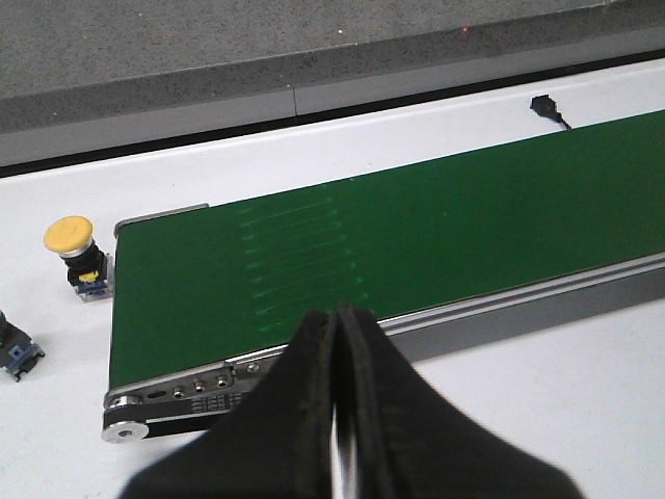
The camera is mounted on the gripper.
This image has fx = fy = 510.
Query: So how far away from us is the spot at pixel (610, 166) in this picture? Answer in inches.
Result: 17.6 in
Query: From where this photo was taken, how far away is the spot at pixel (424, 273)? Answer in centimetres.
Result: 37.9 cm
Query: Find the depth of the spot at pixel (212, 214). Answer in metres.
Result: 0.434 m
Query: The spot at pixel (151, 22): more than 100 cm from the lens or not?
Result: Nope
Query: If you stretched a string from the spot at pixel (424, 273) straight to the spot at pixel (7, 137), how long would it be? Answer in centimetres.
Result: 47.4 cm
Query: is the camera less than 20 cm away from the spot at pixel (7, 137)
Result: Nope
